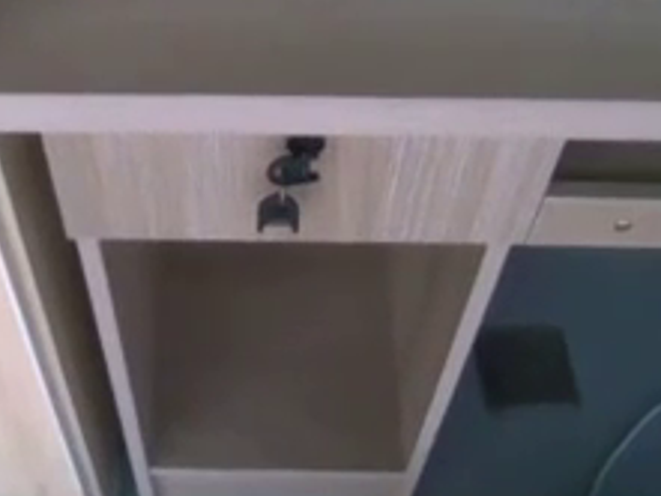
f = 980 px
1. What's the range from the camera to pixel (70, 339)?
Maybe 776 mm.
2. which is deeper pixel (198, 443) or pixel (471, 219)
Pixel (198, 443) is further.
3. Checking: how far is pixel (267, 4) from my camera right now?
554 mm or so.
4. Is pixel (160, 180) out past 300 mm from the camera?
Yes
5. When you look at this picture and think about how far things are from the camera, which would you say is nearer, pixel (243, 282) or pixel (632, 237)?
Pixel (632, 237) is closer.
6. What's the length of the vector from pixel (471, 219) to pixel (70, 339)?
I get 342 mm.
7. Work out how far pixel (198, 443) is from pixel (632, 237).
Somewhere around 538 mm.
